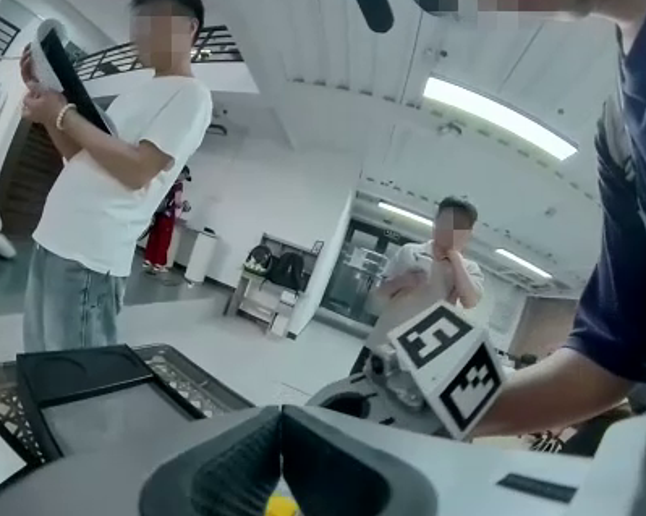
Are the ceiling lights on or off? They are on.
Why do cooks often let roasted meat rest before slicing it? Resting helps the meat hold on to its juices, so less runs out when it is cut.
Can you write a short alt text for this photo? A gripper's view of a bright indoor room with several people standing around and a device bearing black and white square markers.
Quick one: depth of point <353, 303>? About 4.99 meters from the camera.
Which is further off, the white shirt at pixel <107, 212> or point <420, 123>? I'd go with point <420, 123>.
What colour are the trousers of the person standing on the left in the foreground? Light blue.
